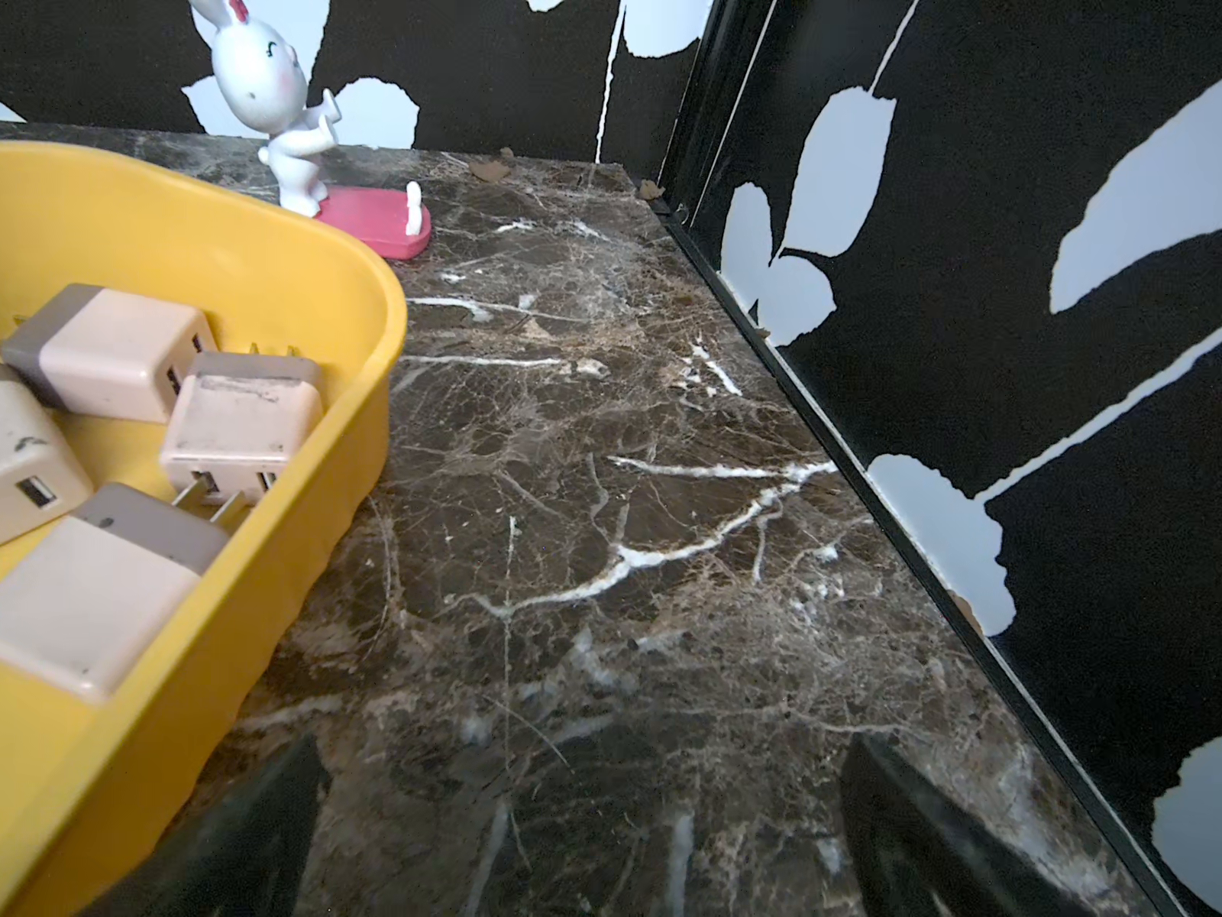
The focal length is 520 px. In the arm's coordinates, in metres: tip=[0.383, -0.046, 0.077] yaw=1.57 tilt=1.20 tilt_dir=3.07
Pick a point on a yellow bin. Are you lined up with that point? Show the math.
Yellow bin: at (14, 791)
Going straight down, the gripper lands at: (527, 827)
Gap right in the picture ≈ -0.126 m
Gap up in the picture ≈ 0.002 m
Picture right, in the arm's axes = (cos(yaw), sin(yaw)) = (cos(1.57), sin(1.57)) = (0.001, 1.000)
Picture up, in the arm's axes = (-sin(yaw), cos(yaw)) = (-1.000, 0.001)
Move = gap right * picture right + gap up * picture up = -0.126 * (0.001, 1.000) + 0.002 * (-1.000, 0.001) = (-0.002, -0.126) m
Goal = tip + move = (0.383, -0.046) + (-0.002, -0.126) = (0.381, -0.172) m
Distance to move = sqrt((-0.002)^2 + (-0.126)^2) = 0.126 m
Lined up (within 0.02 m)? 0.126 >= 0.02, so no
